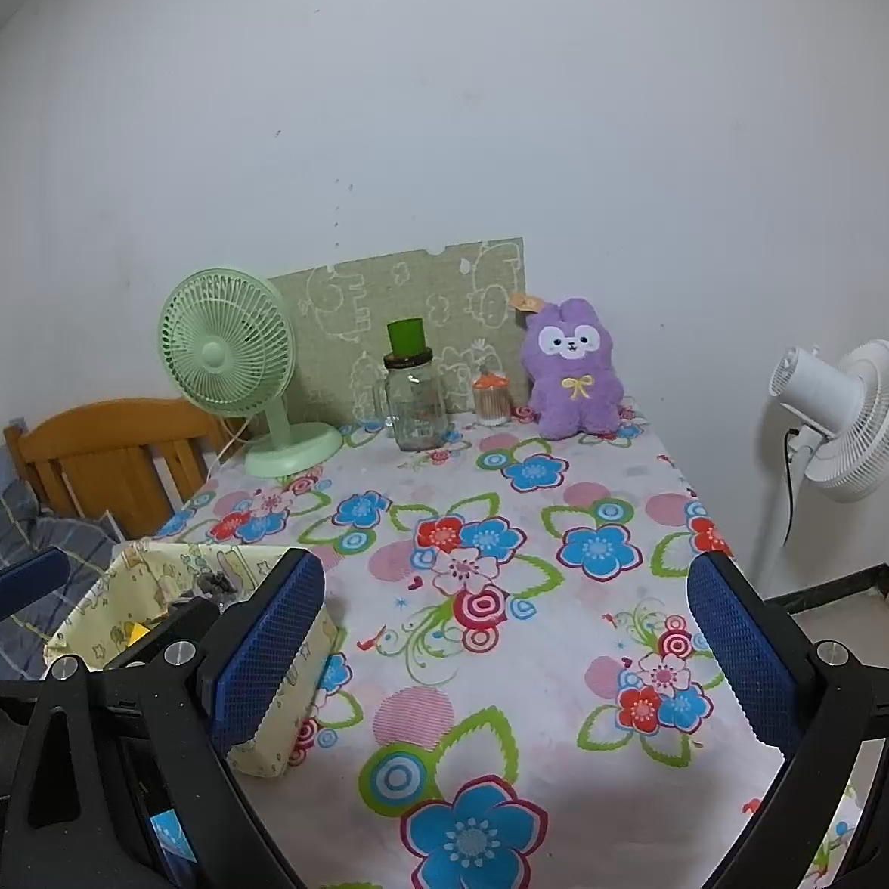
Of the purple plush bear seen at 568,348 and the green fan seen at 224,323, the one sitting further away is the purple plush bear.
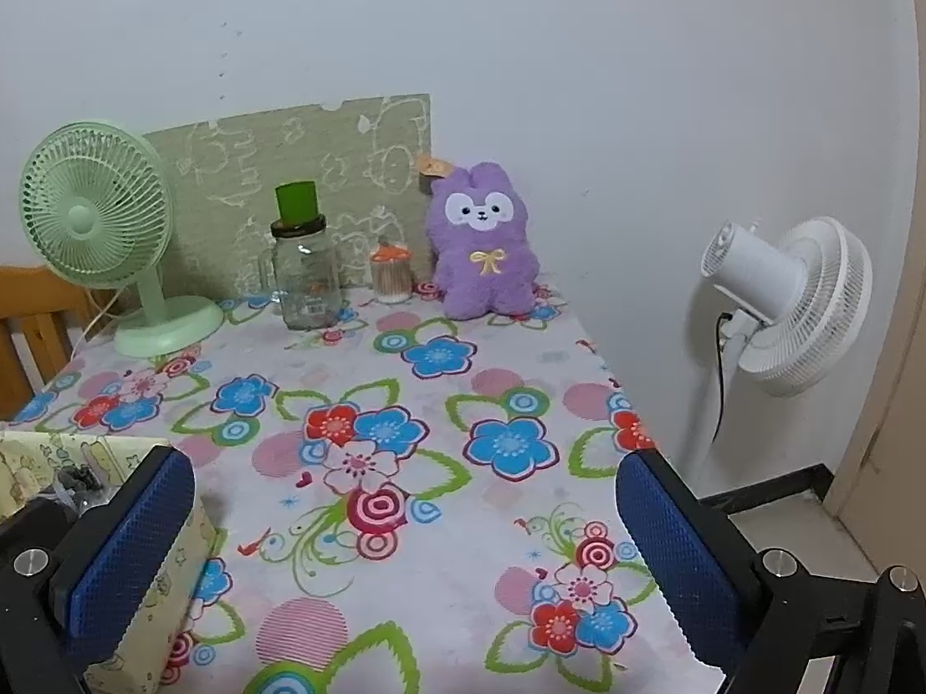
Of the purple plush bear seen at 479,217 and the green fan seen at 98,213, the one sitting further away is the purple plush bear.
